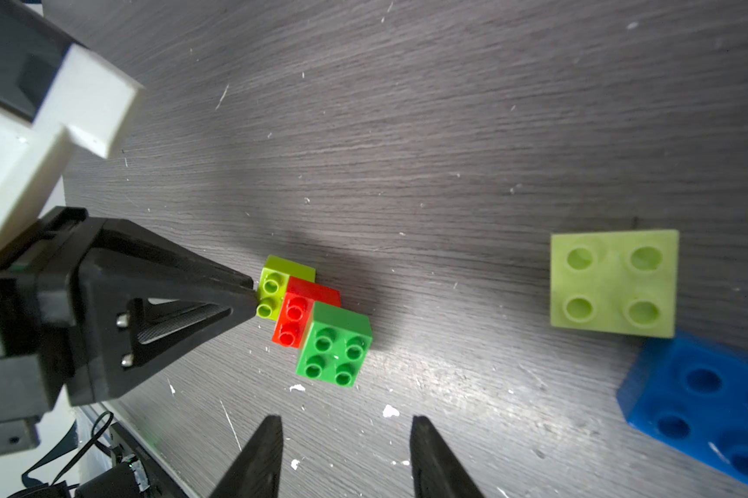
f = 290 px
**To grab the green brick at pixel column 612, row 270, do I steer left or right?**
right

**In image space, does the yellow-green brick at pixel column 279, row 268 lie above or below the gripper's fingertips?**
above

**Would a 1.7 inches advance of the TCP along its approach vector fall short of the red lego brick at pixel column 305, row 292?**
yes

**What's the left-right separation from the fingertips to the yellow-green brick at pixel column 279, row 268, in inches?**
left by 1.8

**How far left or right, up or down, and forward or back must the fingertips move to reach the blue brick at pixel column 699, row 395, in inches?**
right by 4.1, up by 0.6 and forward by 0.0

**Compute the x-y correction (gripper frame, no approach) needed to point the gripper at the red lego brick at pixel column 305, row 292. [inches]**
left by 1.1 and up by 0.1

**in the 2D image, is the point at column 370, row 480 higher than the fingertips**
no

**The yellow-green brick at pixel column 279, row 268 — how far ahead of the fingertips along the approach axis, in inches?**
3.7

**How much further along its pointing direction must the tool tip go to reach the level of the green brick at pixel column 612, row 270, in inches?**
0.9

